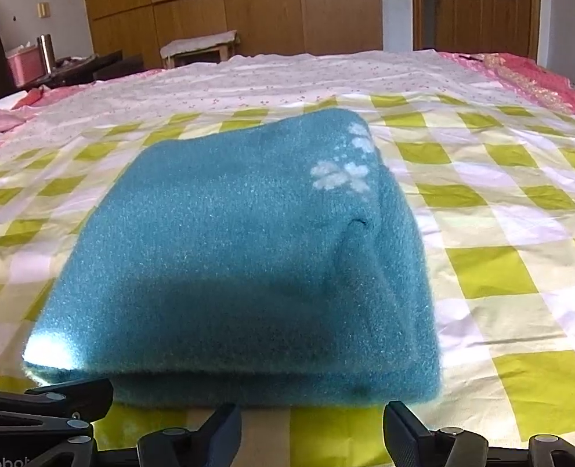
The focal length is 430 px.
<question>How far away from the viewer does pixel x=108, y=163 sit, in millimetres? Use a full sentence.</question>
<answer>Relative to the camera, pixel x=108, y=163 sits at a depth of 546 mm.</answer>
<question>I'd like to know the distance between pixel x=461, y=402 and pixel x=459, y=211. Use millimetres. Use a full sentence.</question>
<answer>Going straight from pixel x=461, y=402 to pixel x=459, y=211 covers 194 mm.</answer>
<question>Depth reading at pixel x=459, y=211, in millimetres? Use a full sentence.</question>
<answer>Pixel x=459, y=211 has a depth from the camera of 345 mm.</answer>
